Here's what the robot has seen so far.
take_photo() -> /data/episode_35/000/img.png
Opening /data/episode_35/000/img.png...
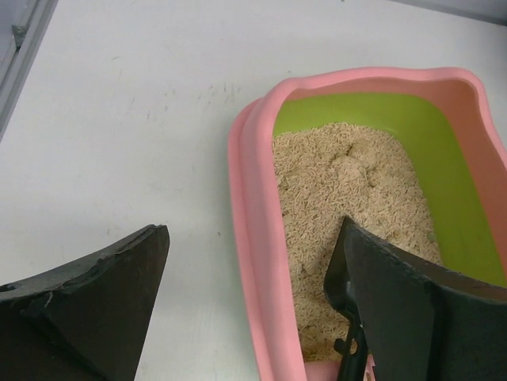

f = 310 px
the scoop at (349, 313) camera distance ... 0.290 meters.
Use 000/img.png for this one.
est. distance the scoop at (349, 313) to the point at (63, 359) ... 0.266 meters.
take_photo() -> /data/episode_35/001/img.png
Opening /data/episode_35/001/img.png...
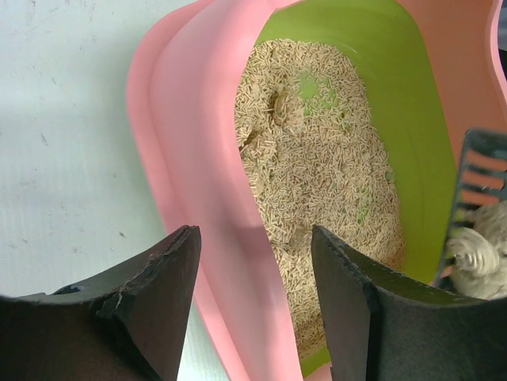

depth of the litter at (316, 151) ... 0.317 meters.
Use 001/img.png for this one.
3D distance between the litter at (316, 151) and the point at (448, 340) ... 0.280 meters.
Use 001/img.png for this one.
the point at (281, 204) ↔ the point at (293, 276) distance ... 0.067 meters.
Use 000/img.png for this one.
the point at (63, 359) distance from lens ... 0.073 meters.
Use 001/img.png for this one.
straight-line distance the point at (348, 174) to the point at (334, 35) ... 0.139 meters.
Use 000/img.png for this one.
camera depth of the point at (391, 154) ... 0.423 meters.
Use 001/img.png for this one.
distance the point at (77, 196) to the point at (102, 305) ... 0.210 meters.
